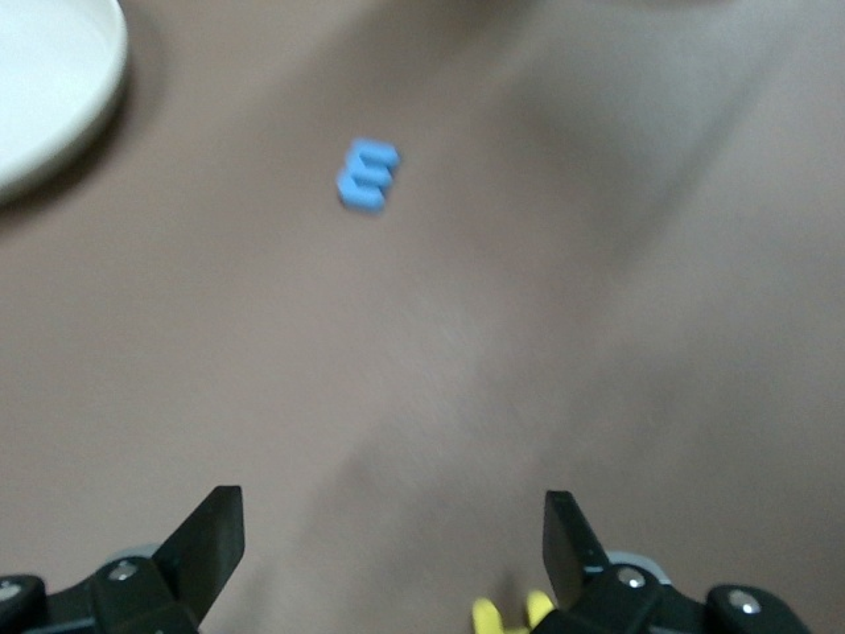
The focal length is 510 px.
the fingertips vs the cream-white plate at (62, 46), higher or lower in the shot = Lower.
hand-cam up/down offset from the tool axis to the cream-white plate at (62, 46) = Up: 0.210 m.
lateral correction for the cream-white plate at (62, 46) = Left: 0.202 m.
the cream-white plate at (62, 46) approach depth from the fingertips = 0.150 m.
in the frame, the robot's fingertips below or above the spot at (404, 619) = Above.
